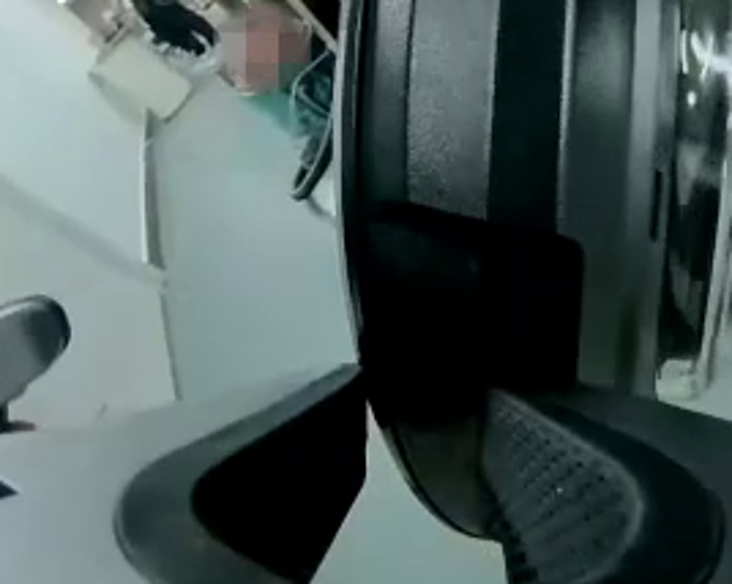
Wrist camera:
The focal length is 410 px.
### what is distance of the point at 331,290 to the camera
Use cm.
~113.3 centimetres

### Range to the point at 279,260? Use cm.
~133.8 centimetres

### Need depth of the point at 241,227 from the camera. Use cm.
~156.9 centimetres

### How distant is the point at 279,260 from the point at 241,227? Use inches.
~13.2 inches

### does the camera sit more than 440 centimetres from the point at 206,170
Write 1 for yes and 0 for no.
0

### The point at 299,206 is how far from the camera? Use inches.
~54.7 inches

